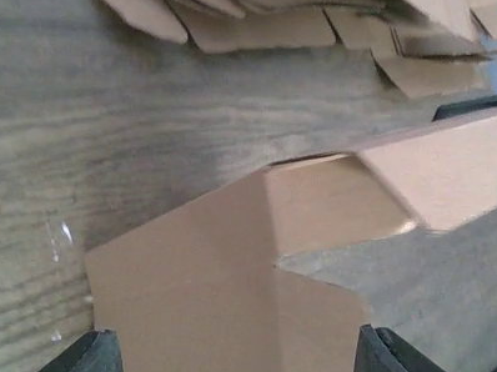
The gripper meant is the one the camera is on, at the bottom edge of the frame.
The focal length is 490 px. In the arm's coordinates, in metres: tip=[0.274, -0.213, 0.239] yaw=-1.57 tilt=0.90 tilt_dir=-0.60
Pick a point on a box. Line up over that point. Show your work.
Box: at (237, 343)
Where the gripper would land: (6, 328)
Gap right in the image ≈ 0.043 m
Gap up in the image ≈ -0.001 m
Image right, in the arm's axes = (cos(yaw), sin(yaw)) = (cos(-1.57), sin(-1.57)) = (0.001, -1.000)
Image up, in the arm's axes = (-sin(yaw), cos(yaw)) = (1.000, 0.001)
Move = gap right · image right + gap up · image up = 0.043 · (0.001, -1.000) + (-0.001) · (1.000, 0.001) = (-0.001, -0.043) m
Goal = tip + move = (0.274, -0.213) + (-0.001, -0.043) = (0.273, -0.256) m
Length of the move = √((-0.001)² + (-0.043)²) = 0.043 m
Lined up already (within 0.02 m)? 0.043 ≥ 0.02, so no
